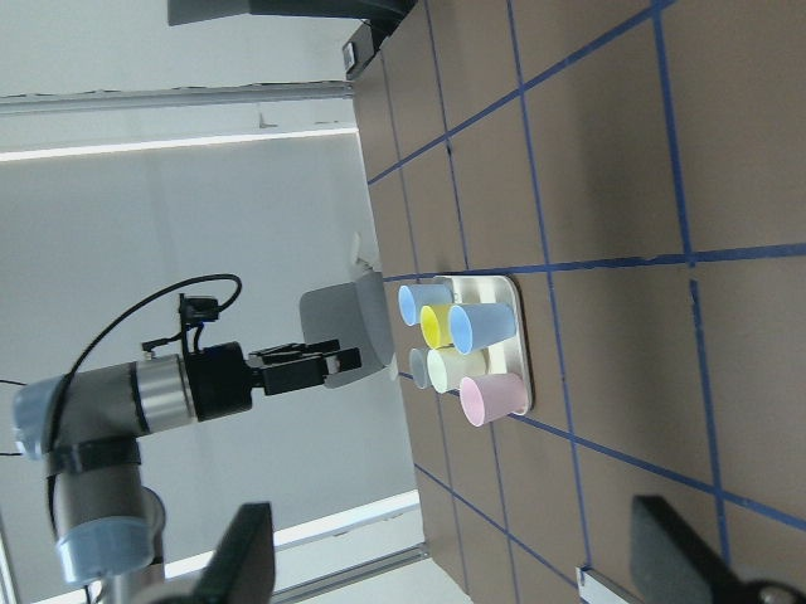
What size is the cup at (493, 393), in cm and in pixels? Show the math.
True size ≈ 10.4 cm
Endpoints: (461, 405), (523, 384)
Size in the image = √((523 − 461)² + (405 − 384)²) = 65 px
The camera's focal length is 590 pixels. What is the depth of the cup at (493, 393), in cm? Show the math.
Depth = focal length × true size ÷ size in the image = 590 × 10.4 ÷ 65 = 94.4 cm
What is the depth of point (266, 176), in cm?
255.1
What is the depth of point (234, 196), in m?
2.51
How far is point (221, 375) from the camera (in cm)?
53.3
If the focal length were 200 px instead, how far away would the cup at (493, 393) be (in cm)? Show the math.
Depth = focal length × true size ÷ size in the image = 200 × 10.4 ÷ 65 = 32.0 cm
